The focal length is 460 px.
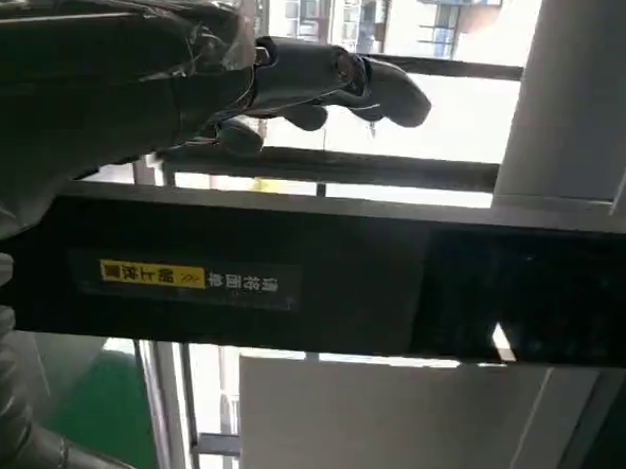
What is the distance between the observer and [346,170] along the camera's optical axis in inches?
85.89

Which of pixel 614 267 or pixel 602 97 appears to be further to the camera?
pixel 602 97

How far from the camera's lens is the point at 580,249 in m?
0.35

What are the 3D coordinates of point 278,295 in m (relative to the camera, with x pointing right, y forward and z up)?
(-0.030, 0.388, -0.052)

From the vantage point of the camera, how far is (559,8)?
1564 mm

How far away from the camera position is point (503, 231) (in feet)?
1.14

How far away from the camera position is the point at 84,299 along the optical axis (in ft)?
1.30

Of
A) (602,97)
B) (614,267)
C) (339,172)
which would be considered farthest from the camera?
(339,172)

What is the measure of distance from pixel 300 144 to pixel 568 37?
1177mm

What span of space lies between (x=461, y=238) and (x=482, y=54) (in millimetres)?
1888

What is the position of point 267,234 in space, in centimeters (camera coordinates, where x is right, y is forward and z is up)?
(-3.6, 36.4, 0.0)

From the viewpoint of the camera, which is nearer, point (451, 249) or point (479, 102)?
point (451, 249)

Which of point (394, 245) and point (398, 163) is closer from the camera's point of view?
point (394, 245)

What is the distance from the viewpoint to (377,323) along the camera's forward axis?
0.39 m

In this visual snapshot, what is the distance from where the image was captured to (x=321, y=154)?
2185 mm

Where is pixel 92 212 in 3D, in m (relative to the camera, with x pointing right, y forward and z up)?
(-0.177, 0.366, 0.018)

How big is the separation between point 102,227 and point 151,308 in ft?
0.27

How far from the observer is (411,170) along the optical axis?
2.13m

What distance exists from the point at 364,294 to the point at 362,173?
183.9 cm

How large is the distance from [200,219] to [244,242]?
3.9cm

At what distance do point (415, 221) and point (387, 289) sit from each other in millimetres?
64

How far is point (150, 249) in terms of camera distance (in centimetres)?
37.5

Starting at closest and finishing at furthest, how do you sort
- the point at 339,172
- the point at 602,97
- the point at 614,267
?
the point at 614,267, the point at 602,97, the point at 339,172
